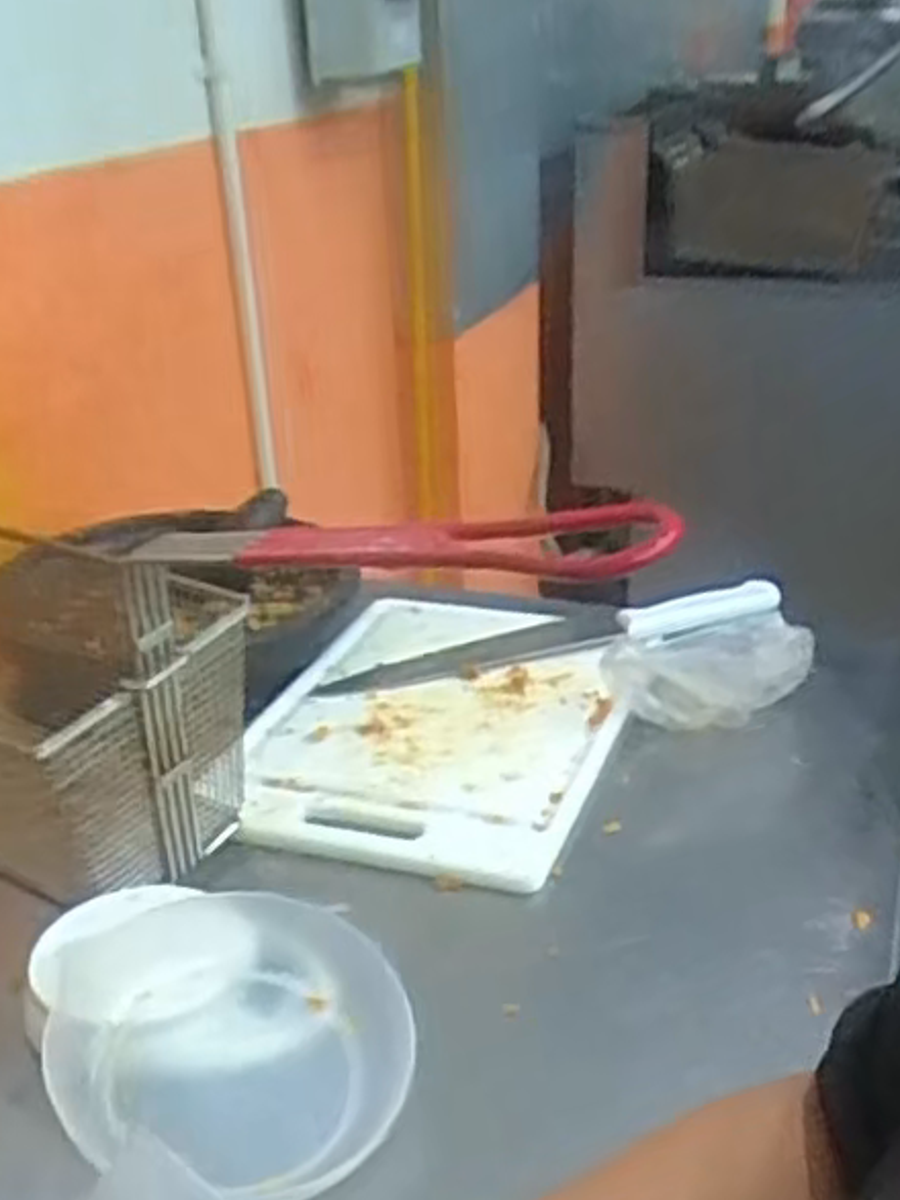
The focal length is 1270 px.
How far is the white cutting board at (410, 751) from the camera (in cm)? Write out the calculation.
Opposite edges: (255, 719), (596, 785)
Physical size ≈ 24.7 cm
Size in pixels = sqrt((596 - 255)^2 + (785 - 719)^2) = 347 px
Distance = focal length * physical size / size in pixels = 1270 * 24.7 / 347 = 90.4 cm
